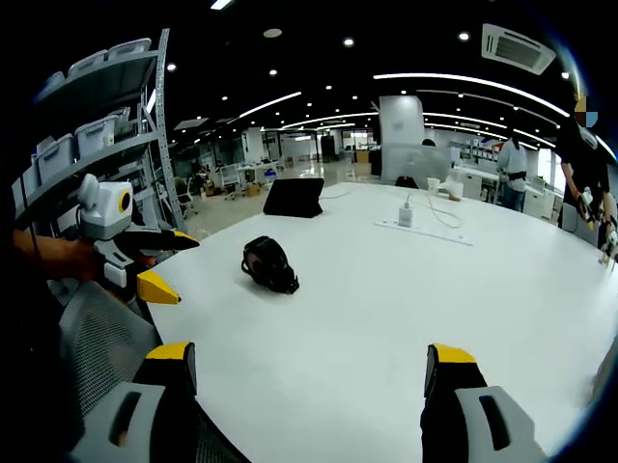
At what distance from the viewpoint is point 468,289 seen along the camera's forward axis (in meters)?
0.28

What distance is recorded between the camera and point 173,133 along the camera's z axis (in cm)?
425.1

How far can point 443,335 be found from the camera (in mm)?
217

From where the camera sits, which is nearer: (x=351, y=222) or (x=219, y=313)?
(x=219, y=313)

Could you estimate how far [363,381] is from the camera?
0.18 metres

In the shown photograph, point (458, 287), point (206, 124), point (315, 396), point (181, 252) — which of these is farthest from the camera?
point (206, 124)

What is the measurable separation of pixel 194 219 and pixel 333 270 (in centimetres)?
396.5

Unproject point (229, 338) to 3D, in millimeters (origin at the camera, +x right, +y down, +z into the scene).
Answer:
(-118, 132, 258)

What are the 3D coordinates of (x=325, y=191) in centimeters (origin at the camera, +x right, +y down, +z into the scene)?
(7.5, -28.6, 102.9)

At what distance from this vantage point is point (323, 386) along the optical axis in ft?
0.61

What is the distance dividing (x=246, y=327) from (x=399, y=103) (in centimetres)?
643.5

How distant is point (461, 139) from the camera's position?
4.42m

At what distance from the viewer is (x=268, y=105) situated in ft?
15.24

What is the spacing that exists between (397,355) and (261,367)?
0.17 m

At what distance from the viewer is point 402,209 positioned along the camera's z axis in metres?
0.53

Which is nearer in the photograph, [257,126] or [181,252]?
[181,252]

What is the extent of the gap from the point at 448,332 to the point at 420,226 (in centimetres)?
39.1

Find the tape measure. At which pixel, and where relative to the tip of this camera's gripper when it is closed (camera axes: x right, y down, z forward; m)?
(268, 262), offset (-0.073, -0.036, 0.200)
